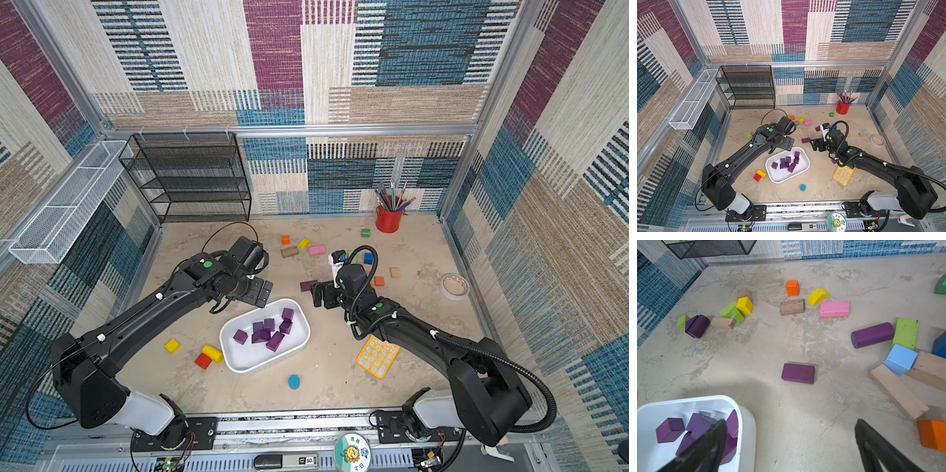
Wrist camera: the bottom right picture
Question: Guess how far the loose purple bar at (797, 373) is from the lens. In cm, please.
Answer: 24.1 cm

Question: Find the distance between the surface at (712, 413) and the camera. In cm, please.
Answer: 26.2 cm

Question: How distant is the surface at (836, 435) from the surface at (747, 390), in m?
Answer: 0.179 m

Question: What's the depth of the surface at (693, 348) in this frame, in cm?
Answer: 37.0 cm

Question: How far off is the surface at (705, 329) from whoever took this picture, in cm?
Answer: 39.2 cm

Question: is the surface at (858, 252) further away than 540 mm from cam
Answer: Nope

